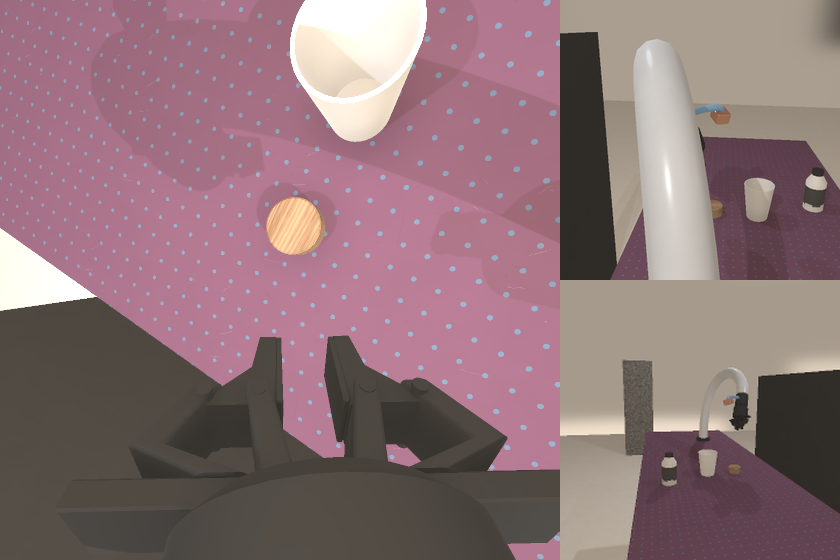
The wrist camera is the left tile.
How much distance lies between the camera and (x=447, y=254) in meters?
0.240

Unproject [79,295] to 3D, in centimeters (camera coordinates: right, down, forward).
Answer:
(-95.1, 7.4, 137.6)

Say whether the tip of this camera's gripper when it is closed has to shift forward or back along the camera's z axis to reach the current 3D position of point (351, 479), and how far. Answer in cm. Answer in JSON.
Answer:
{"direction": "back", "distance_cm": 6.7}

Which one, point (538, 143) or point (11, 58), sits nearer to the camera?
point (538, 143)

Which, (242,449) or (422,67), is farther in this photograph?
(242,449)

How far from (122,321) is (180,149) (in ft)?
2.472

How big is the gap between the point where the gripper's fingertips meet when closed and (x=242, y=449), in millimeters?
670

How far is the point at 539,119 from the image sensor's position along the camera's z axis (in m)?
0.215

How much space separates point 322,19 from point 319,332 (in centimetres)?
23.6

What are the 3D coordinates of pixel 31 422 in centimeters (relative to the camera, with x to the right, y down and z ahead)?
(-43.5, 25.0, 50.8)

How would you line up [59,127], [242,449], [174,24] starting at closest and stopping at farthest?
[174,24] < [59,127] < [242,449]

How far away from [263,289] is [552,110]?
26.6 centimetres

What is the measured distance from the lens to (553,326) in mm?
222

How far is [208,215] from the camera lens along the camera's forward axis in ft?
0.998

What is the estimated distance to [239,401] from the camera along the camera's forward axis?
81 millimetres

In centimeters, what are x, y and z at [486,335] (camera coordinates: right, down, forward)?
(16.8, 4.5, 23.6)

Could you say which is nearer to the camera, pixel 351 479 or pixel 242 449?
pixel 351 479

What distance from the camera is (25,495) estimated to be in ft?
1.362

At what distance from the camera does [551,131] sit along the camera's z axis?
0.700ft

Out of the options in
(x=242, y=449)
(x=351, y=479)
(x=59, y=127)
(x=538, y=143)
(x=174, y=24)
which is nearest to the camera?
(x=351, y=479)

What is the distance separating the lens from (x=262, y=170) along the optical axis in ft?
0.927

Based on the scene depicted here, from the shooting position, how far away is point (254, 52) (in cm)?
27.6

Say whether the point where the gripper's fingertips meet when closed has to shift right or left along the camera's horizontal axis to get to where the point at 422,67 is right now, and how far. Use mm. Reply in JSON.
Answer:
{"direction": "right", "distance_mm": 107}

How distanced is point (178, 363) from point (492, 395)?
777mm

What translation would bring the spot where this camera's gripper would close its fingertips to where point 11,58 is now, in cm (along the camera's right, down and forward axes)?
(-35.4, -31.4, 26.3)

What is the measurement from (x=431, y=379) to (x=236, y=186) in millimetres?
254

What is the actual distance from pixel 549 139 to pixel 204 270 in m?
0.310
